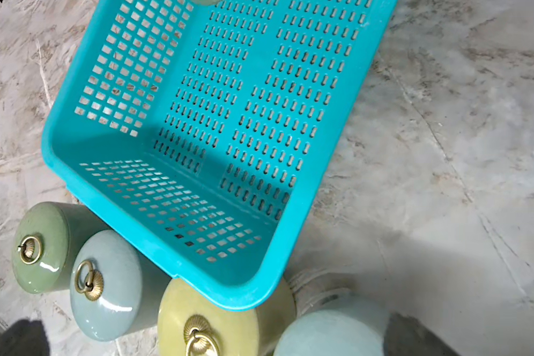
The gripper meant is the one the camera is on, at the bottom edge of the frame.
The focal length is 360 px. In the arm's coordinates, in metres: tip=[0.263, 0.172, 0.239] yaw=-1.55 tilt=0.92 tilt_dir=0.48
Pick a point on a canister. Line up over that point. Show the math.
Canister: pixel (216, 346)
Spot straight below the gripper: (363, 289)
Gap right in the picture ≈ -0.075 m
Gap up in the picture ≈ -0.029 m
Picture right, in the arm's axes = (cos(yaw), sin(yaw)) = (cos(-1.55), sin(-1.55)) = (0.021, -1.000)
Picture up, in the arm's axes = (-sin(yaw), cos(yaw)) = (1.000, 0.021)
Move = gap right × picture right + gap up × picture up = -0.075 × (0.021, -1.000) + (-0.029) × (1.000, 0.021) = (-0.031, 0.074) m
Target = tip + move = (0.263, 0.172) + (-0.031, 0.074) = (0.232, 0.246) m
Length of the move = √((-0.031)² + 0.074²) = 0.080 m
Lined up before moving (within 0.02 m)? 0.080 ≥ 0.02, so no
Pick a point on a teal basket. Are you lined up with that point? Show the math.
Teal basket: pixel (198, 118)
Spot straight below the gripper: (363, 289)
Gap right in the picture ≈ -0.148 m
Gap up in the picture ≈ 0.154 m
Picture right, in the arm's axes = (cos(yaw), sin(yaw)) = (cos(-1.55), sin(-1.55)) = (0.021, -1.000)
Picture up, in the arm's axes = (-sin(yaw), cos(yaw)) = (1.000, 0.021)
Move = gap right × picture right + gap up × picture up = -0.148 × (0.021, -1.000) + 0.154 × (1.000, 0.021) = (0.151, 0.151) m
Target = tip + move = (0.263, 0.172) + (0.151, 0.151) = (0.414, 0.323) m
Length of the move = √(0.151² + 0.151²) = 0.214 m
Lined up (within 0.02 m)? 0.214 ≥ 0.02, so no
